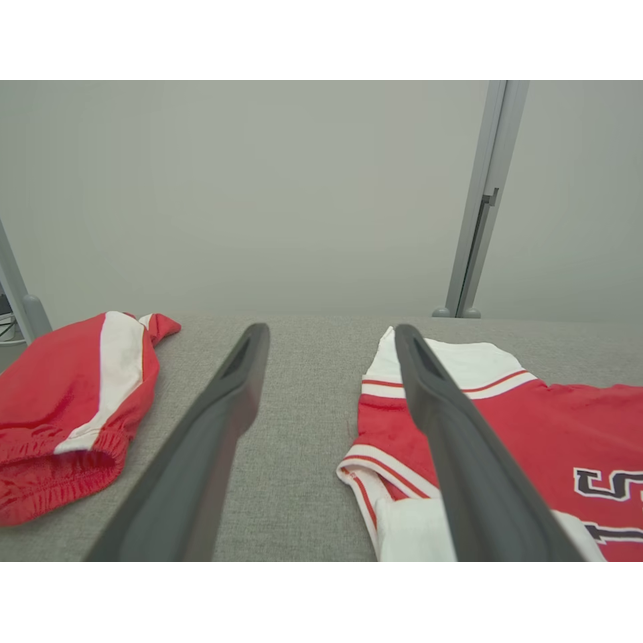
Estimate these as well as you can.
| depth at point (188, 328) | 42.4 centimeters. |
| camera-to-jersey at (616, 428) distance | 24.6 centimeters. |
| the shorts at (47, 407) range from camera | 25.6 centimeters. |
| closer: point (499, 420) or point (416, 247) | Point (499, 420). |
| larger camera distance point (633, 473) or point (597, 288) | Point (597, 288). |
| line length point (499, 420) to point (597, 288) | 65.5 centimeters. |
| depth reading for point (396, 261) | 68.5 centimeters. |
